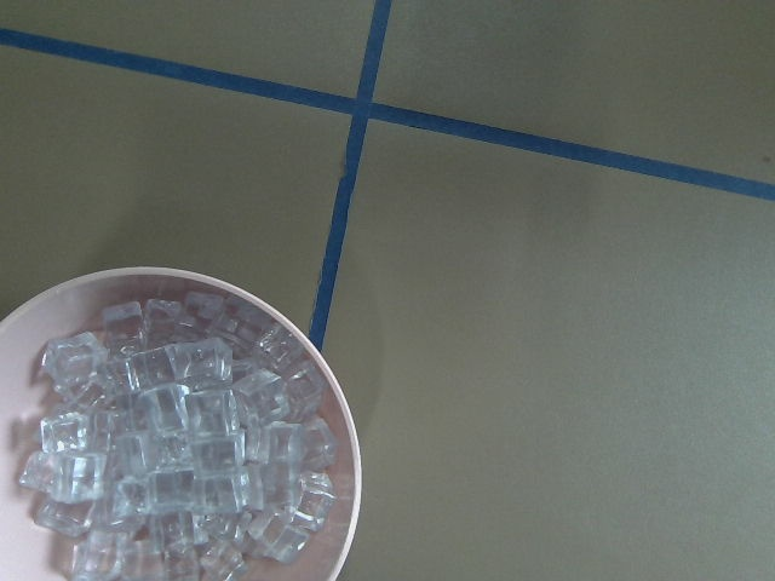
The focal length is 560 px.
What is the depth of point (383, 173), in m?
0.359
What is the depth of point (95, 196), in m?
0.357
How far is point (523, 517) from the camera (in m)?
0.369
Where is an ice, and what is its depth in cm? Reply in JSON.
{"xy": [122, 320], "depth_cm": 30.8}
